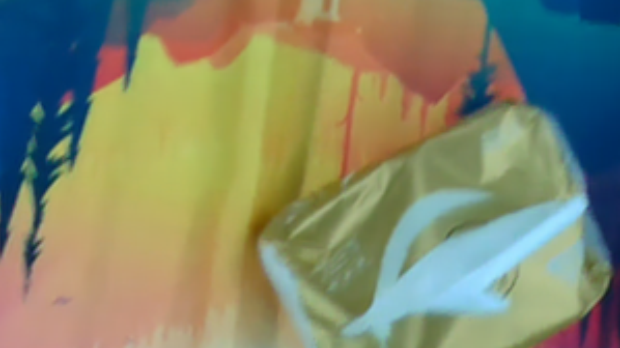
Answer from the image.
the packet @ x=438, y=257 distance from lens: 0.356 m.
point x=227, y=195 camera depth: 0.430 m.
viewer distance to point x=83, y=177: 0.437 m.
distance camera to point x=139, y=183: 0.435 m.
